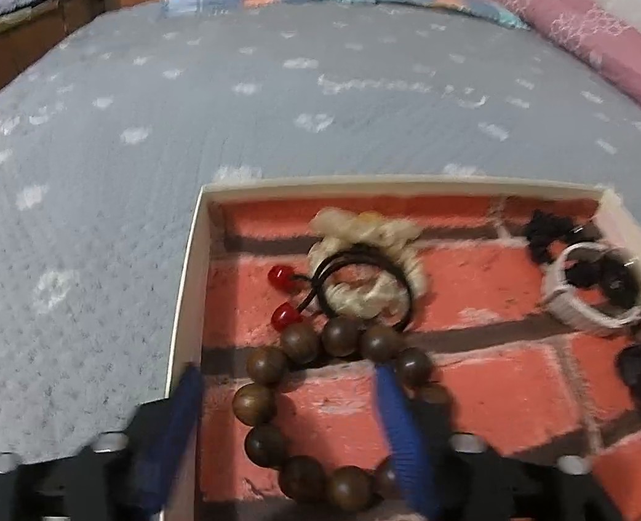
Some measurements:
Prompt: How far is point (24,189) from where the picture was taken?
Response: about 28.1 cm

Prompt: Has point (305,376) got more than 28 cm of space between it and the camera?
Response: nope

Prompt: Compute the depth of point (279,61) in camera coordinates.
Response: about 51.9 cm

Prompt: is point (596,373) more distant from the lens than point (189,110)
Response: nope

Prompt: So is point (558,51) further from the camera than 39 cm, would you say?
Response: yep

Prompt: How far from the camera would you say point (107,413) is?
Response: about 15.3 cm

